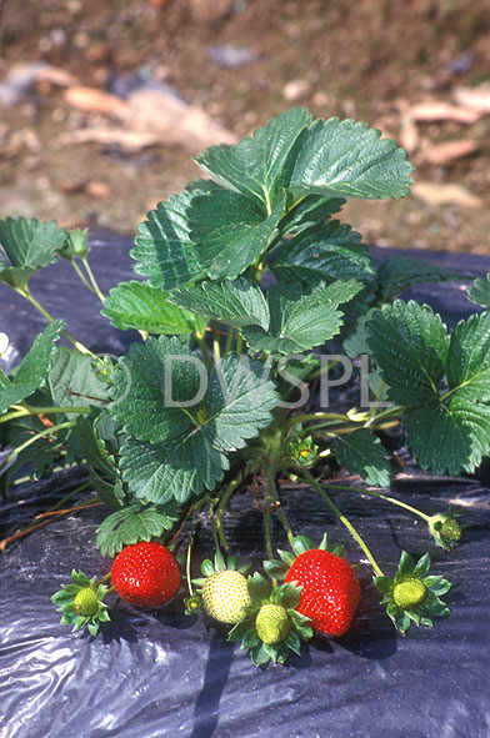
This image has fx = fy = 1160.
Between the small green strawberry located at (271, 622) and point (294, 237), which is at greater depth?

For the small green strawberry located at (271, 622) versus point (294, 237), the deeper object is point (294, 237).

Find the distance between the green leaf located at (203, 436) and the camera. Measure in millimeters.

The green leaf located at (203, 436) lies at roughly 538 mm from the camera.

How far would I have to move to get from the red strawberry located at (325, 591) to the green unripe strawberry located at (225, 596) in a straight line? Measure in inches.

The actual distance between the red strawberry located at (325, 591) and the green unripe strawberry located at (225, 596) is close to 1.8 in.

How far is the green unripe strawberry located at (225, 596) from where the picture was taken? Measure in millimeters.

In this image, the depth of the green unripe strawberry located at (225, 596) is roughly 517 mm.

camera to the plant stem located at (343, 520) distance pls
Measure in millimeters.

The range from the camera to the plant stem located at (343, 520) is 569 mm.

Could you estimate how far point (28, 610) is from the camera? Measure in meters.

The z-distance from the camera to point (28, 610) is 0.547 m.

